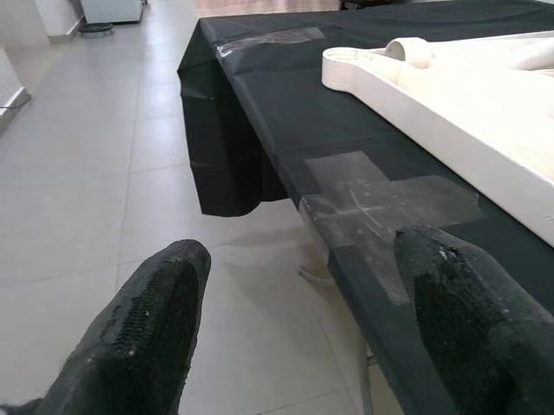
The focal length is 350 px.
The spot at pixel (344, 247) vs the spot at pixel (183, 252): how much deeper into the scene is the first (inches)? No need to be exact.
5
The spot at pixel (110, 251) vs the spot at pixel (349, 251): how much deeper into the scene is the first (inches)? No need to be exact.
34
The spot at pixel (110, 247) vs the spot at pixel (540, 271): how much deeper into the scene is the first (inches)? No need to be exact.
35
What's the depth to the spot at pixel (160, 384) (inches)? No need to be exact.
3
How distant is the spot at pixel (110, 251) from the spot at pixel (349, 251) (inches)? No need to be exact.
41
